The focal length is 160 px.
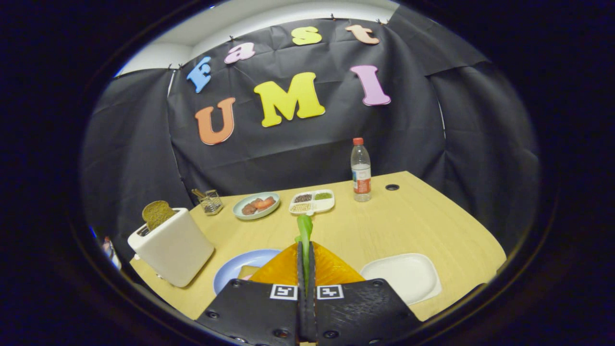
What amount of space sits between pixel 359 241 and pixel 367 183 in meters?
0.227

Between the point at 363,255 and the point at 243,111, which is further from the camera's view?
the point at 243,111

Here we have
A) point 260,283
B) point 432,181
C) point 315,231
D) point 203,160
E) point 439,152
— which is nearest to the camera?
point 260,283

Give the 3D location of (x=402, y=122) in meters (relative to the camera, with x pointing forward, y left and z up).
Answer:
(0.711, -0.507, 0.342)

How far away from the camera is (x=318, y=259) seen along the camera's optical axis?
10.3cm

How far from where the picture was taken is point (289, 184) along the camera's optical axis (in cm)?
86.9

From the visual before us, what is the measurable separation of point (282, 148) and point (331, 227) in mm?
568

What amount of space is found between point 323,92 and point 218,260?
0.935 m

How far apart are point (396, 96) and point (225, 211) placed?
1125 millimetres

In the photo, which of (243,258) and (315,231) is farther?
(315,231)

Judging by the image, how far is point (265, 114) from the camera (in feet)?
2.516

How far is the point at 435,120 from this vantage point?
64.6cm

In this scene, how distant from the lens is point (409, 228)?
0.996 feet

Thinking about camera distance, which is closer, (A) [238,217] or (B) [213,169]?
(A) [238,217]

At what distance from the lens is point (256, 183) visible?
0.877 metres

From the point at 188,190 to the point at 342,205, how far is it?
3.518 feet

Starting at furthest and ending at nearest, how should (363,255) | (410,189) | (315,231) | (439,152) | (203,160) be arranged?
(203,160) > (439,152) > (410,189) > (315,231) > (363,255)

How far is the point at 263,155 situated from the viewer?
828 millimetres

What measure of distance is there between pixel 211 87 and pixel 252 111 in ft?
1.439

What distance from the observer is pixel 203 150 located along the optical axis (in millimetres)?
823

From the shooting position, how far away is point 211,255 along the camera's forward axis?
31.9 cm

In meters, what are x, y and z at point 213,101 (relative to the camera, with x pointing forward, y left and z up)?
(0.736, 0.647, 0.562)

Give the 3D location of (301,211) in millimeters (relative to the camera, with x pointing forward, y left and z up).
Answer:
(498, 35, -133)
